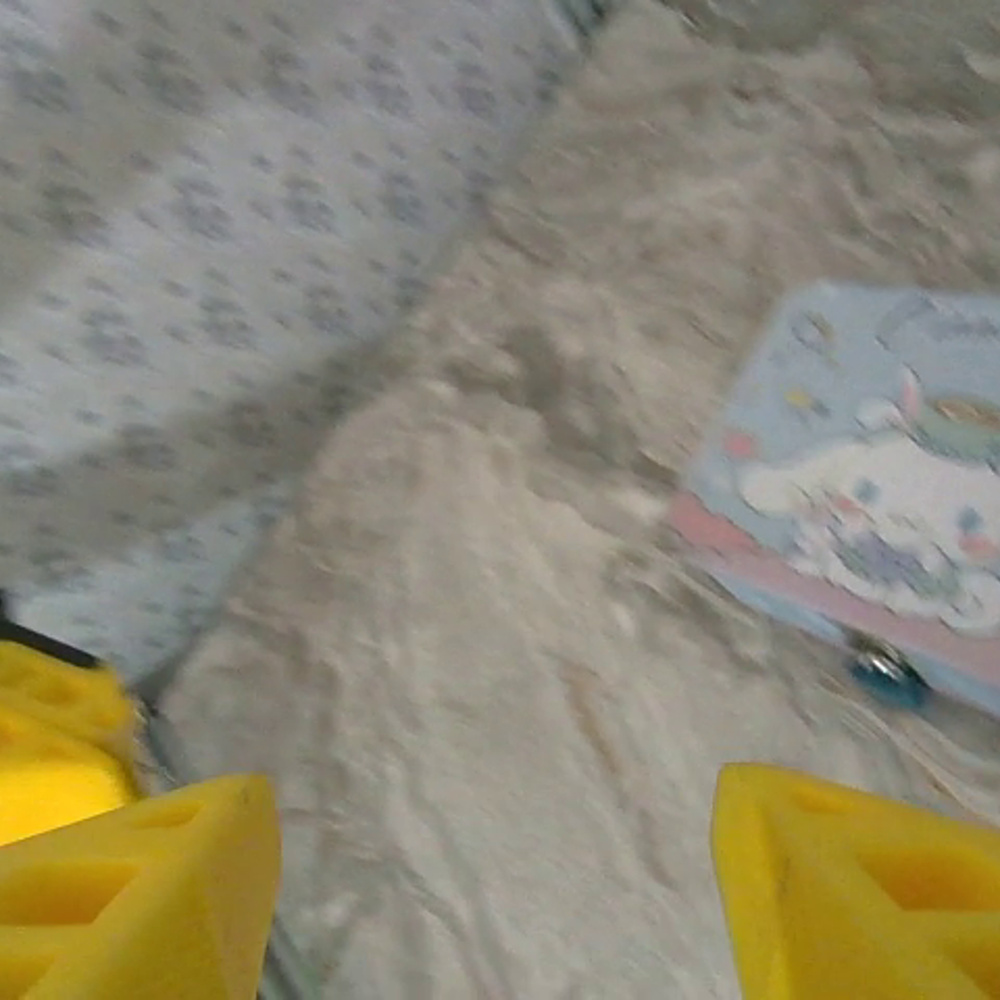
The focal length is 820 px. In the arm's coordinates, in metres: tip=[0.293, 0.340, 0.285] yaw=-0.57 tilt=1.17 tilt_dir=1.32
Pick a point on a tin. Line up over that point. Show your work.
Tin: at (942, 501)
Spot straight below the gripper: (975, 977)
Offset right in the picture ≈ 0.048 m (measured in the arm's xy plane; from this camera angle, the point appears left of the landing spot)
Offset up in the picture ≈ 0.128 m
Picture right, in the arm's axes = (cos(yaw), sin(yaw)) = (cos(-0.57), sin(-0.57)) = (0.842, -0.540)
Picture up, in the arm's axes = (-sin(yaw), cos(yaw)) = (0.540, 0.842)
Move = offset right * picture right + offset up * picture up = 0.048 * (0.842, -0.540) + 0.128 * (0.540, 0.842) = (0.110, 0.082) m
Goal = tip + move = (0.293, 0.340) + (0.110, 0.082) = (0.403, 0.422) m
Length of the move = sqrt(0.110^2 + 0.082^2) = 0.137 m
Lined up before moving (within 0.02 m)? 0.137 >= 0.02, so no
